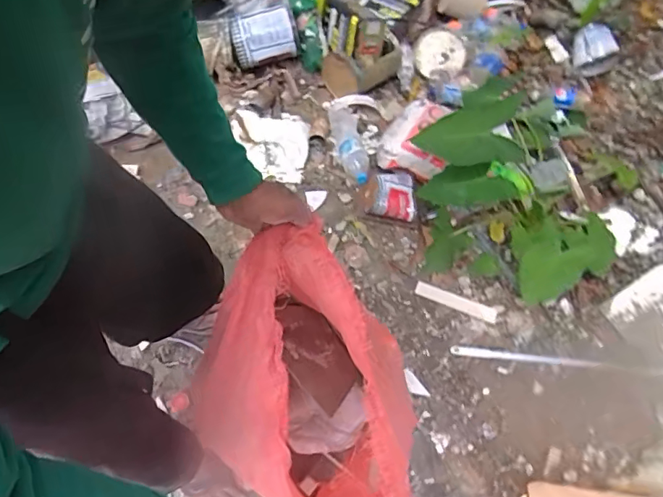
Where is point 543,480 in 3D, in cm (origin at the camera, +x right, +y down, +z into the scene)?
(45.6, 50.2, 113.5)

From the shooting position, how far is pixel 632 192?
1.416m

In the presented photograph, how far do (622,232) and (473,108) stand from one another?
56.0cm

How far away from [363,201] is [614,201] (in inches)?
27.08

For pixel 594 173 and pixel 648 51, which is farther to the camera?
pixel 648 51

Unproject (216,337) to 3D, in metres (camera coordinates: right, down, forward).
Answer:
(-0.178, 0.136, 0.764)

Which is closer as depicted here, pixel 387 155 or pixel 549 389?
pixel 549 389

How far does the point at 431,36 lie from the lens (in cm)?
168.8

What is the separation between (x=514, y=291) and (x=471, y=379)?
25.7 centimetres

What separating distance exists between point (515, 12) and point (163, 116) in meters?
1.615

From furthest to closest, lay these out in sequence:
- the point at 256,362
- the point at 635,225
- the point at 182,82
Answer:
the point at 635,225, the point at 256,362, the point at 182,82

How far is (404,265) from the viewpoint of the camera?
1365 mm

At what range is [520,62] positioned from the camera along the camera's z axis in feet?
5.380

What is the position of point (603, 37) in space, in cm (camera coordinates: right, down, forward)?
(83.8, -65.5, 159.8)

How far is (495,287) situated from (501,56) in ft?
2.609

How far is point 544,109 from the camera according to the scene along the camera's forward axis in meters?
1.569

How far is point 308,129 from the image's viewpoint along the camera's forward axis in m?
1.529

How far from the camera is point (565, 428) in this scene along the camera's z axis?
3.941ft

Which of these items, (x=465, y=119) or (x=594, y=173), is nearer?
(x=465, y=119)

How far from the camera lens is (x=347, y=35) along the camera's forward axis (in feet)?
4.980

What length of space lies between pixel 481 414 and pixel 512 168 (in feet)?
2.051

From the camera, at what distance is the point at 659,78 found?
5.267 feet

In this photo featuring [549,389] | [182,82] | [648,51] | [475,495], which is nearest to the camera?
[182,82]
